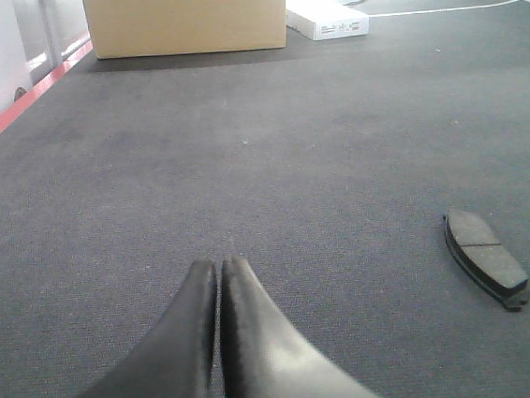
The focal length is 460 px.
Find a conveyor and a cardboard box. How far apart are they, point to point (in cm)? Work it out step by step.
Conveyor: at (213, 149), depth: about 59.3 cm
Cardboard box: at (182, 9), depth: about 106.5 cm
Gap across the image: about 35.5 cm
Depth gap = 106.5 - 59.3 = 47.2 cm
Total distance = sqrt(gap across the image^2 + depth gap^2) = sqrt(35.5^2 + 47.2^2) = 59.1 cm
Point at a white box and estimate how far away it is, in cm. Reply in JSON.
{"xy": [329, 18], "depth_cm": 114.0}
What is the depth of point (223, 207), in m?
0.464
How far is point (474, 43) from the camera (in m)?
0.996
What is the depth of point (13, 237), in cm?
44.3
